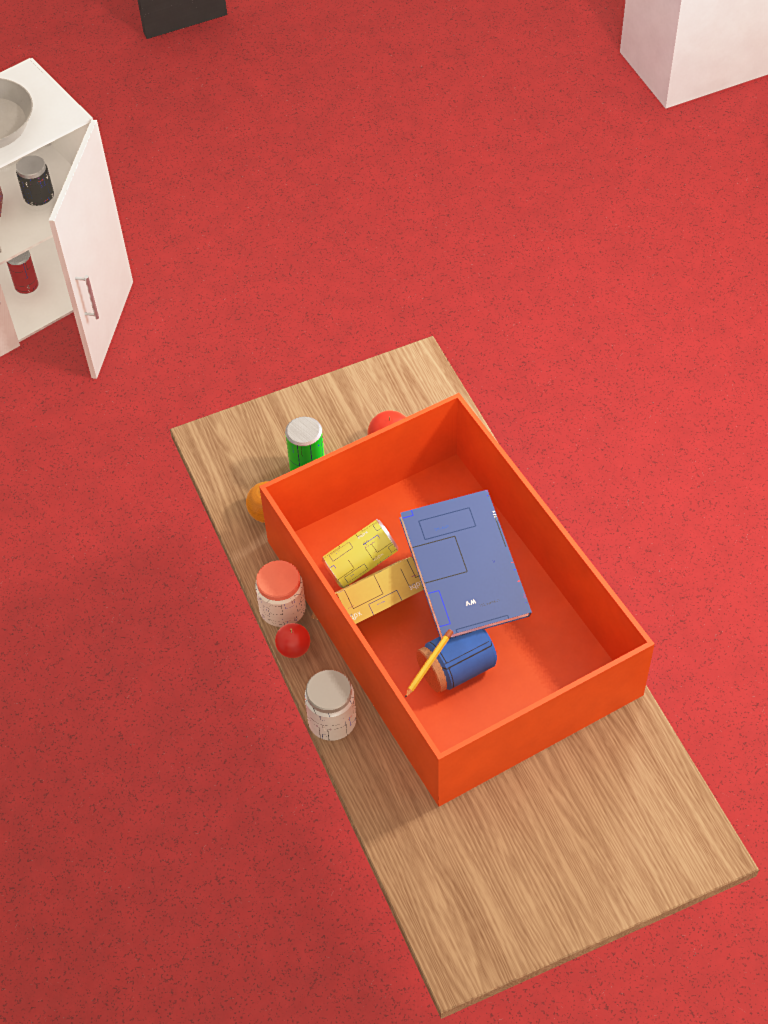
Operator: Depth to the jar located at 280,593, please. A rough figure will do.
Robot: Its depth is about 275 centimetres.
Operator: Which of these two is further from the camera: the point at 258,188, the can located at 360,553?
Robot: I'd go with the point at 258,188.
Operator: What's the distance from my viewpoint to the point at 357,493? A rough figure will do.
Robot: 295 centimetres.
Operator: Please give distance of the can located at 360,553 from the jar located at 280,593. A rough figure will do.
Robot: That's roughly 15 centimetres.
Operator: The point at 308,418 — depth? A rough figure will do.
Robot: Looks like 293 centimetres.
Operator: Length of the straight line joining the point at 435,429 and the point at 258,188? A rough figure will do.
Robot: About 196 centimetres apart.
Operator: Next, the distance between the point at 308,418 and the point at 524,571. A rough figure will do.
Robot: Roughly 48 centimetres.
